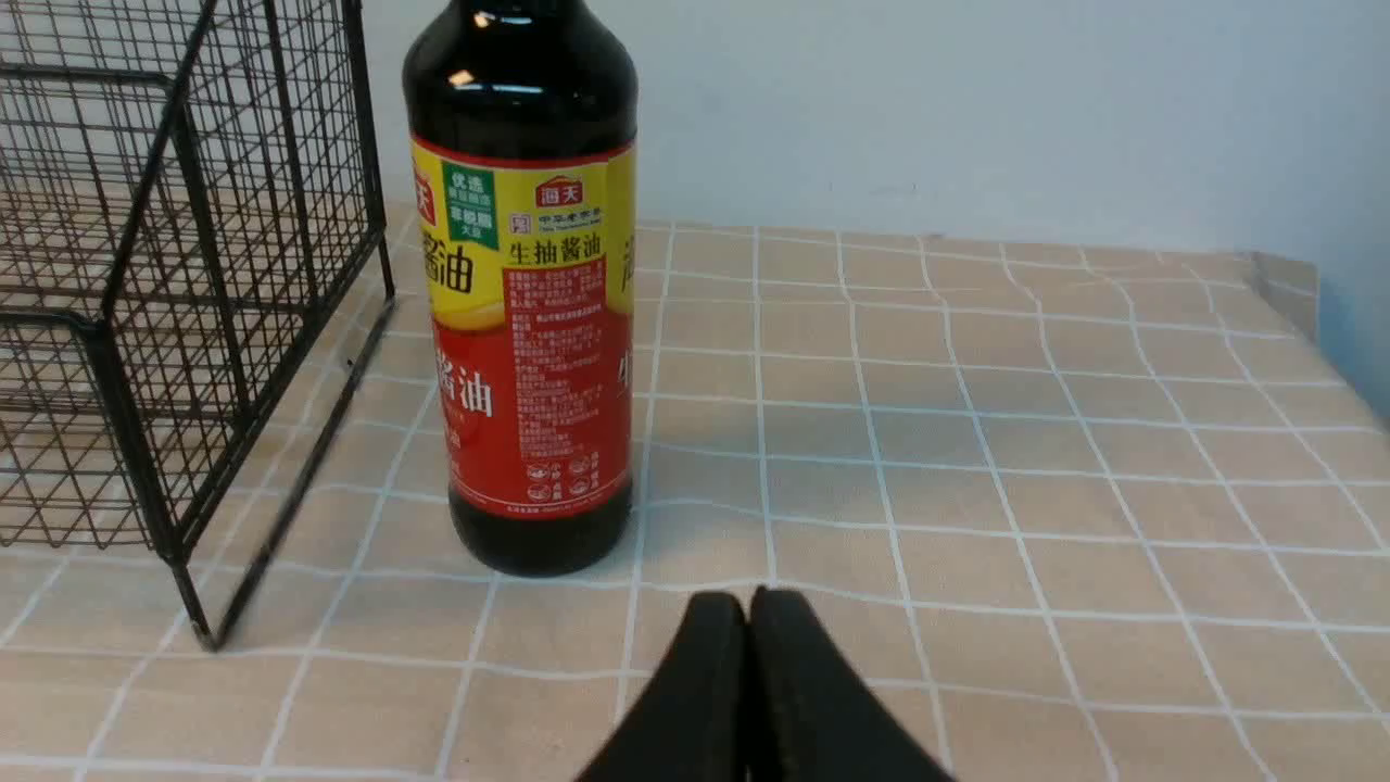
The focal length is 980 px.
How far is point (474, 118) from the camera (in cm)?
25.9
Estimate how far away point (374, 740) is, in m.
0.314
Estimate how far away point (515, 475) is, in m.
0.334
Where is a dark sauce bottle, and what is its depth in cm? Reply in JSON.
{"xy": [527, 293], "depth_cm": 29.1}
